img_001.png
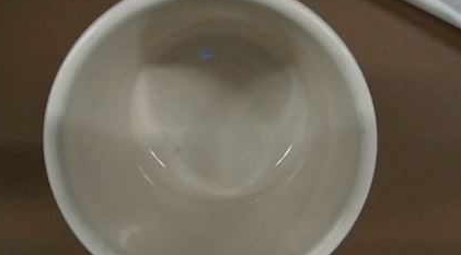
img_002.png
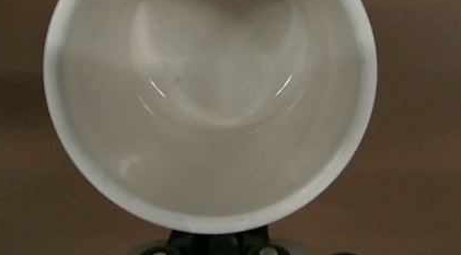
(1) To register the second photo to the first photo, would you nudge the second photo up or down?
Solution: down
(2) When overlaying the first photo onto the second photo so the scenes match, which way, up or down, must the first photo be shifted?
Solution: up
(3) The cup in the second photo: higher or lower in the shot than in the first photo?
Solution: higher
